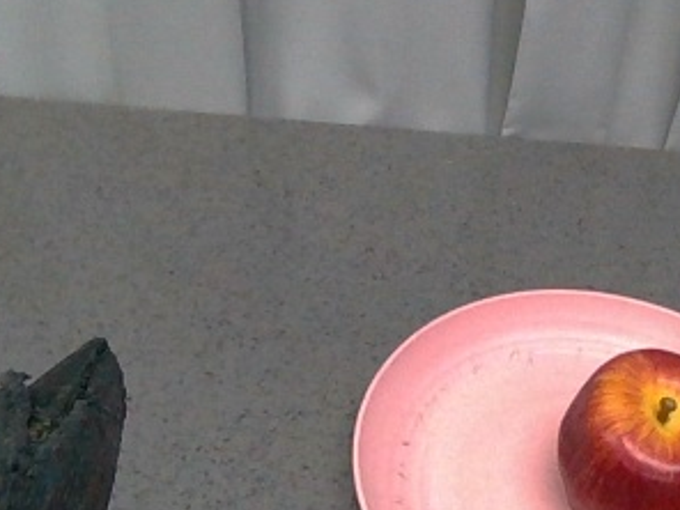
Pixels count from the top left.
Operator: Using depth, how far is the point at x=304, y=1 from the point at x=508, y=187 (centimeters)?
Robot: 20.5 cm
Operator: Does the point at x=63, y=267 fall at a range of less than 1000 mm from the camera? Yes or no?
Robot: Yes
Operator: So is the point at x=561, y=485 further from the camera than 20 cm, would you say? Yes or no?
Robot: Yes
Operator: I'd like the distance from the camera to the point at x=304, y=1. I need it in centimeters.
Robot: 67.7 cm
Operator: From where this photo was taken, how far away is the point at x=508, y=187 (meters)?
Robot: 0.652 m
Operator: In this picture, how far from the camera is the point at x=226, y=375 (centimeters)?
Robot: 50.1 cm
